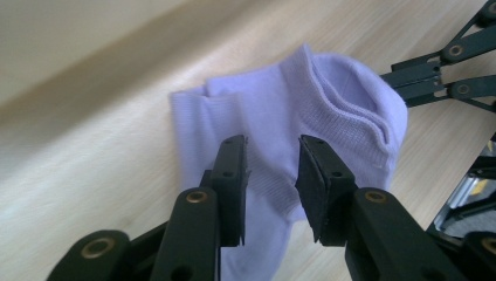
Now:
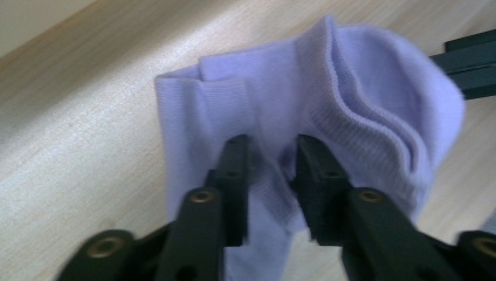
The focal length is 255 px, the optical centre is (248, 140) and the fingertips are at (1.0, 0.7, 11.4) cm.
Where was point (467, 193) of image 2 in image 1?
[422, 189]
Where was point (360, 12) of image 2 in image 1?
[328, 44]
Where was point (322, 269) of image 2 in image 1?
[311, 258]
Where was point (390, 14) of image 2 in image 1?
[350, 46]
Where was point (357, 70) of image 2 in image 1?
[331, 84]
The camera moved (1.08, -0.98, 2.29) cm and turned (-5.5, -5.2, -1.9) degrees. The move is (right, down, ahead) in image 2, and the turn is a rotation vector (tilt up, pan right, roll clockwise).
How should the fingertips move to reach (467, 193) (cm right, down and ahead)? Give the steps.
Same point in image 1: (422, 189)
Lens distortion: small
With the camera's turn undone = (422, 189) rotated by (5.5, 5.2, 1.9) degrees = (454, 173)
Disparity in y = 173 - 193 = -20 px
Pixels from centre = 173 - 140 = 33 px
Depth = (focal length × move down - pixels from centre × move ahead) / disparity = (255 × (-0.98) - 33 × 2.29) / (-20) = (-249.9 - 75.57) / (-20) = -325.47 / (-20) = 16.3 cm
Right of the camera ≈ 14.2 cm
Down from the camera ≈ 3.4 cm
From the fingertips = (right, down, depth) - fingertips = (14.2, 3.4, 16.3) - (1.0, 0.7, 11.4) = (13.2, 2.7, 4.9) cm
If I closed now, would that point be between the fingertips? no
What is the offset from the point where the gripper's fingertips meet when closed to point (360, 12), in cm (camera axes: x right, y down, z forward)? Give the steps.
Same point in image 1: (328, 44)
Lens distortion: small
With the camera's turn undone = (328, 44) rotated by (5.5, 5.2, 1.9) degrees = (362, 14)
Disparity in x = 362 - 360 = 2 px, too small to triangulate
Depth by eye ≈ 12.7 cm
Right of the camera ≈ 5.7 cm
Down from the camera ≈ -6.5 cm
From the fingertips = (right, down, depth) - fingertips = (5.7, -6.5, 12.7) - (1.0, 0.7, 11.4) = (4.7, -7.2, 1.3) cm
If I closed now, would that point be between the fingertips? no
